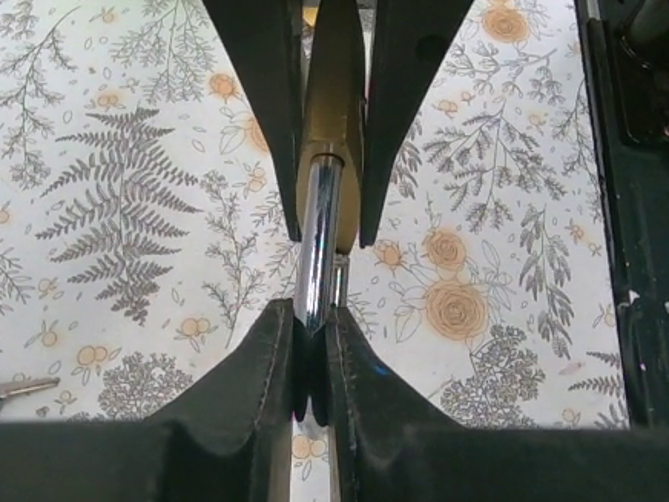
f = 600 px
Input: How far away from the viewer does pixel (528, 416) sit? Reply in plain English.
Output: Looks like 36 centimetres.
Input: Need depth of pixel (207, 274) from the camera. Reply in plain English.
Output: The depth is 37 centimetres.
Input: Tell me whether pixel (364, 281) is closer to the camera than pixel (178, 26).
Output: Yep
Input: Calculate the distance from pixel (207, 274) to pixel (427, 324). Reply in plain English.
Output: Straight line: 14 centimetres.
Input: How far does pixel (313, 309) sit from pixel (528, 416)? Reply in plain English.
Output: Estimated: 27 centimetres.
Input: So how far is pixel (178, 26) from pixel (364, 281)? Reply in plain English.
Output: Around 24 centimetres.
Input: What distance separates pixel (313, 309) from the camera? Reply in plain English.
Output: Estimated at 13 centimetres.
Input: Where along the depth axis is pixel (339, 332), counting from the camera? Reply in plain English.
Output: Somewhere near 12 centimetres.
